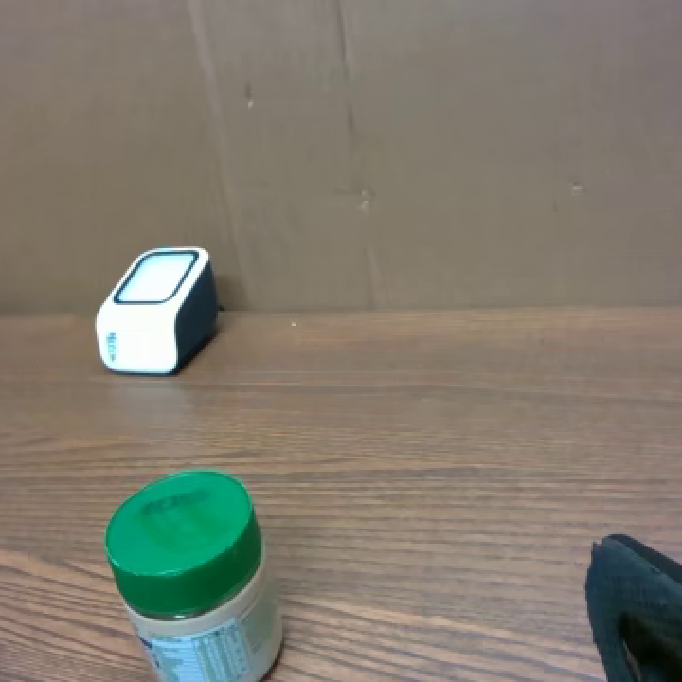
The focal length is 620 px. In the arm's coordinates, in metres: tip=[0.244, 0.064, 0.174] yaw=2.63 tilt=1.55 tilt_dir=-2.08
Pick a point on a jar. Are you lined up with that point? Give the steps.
Jar: pixel (184, 540)
Where the gripper would land if it went straight down: below the picture
Gap right in the picture ≈ -0.064 m
Gap up in the picture ≈ 0.122 m
Picture right, in the arm's axes = (cos(yaw), sin(yaw)) = (cos(2.63), sin(2.63)) = (-0.872, 0.490)
Picture up, in the arm's axes = (-sin(yaw), cos(yaw)) = (-0.490, -0.872)
Move = gap right × picture right + gap up × picture up = -0.064 × (-0.872, 0.490) + 0.122 × (-0.490, -0.872) = (-0.004, -0.138) m
Target = tip + move = (0.244, 0.064) + (-0.004, -0.138) = (0.240, -0.074) m
Distance to move = √((-0.004)² + (-0.138)²) = 0.138 m
Lined up (within 0.02 m)? 0.138 ≥ 0.02, so no
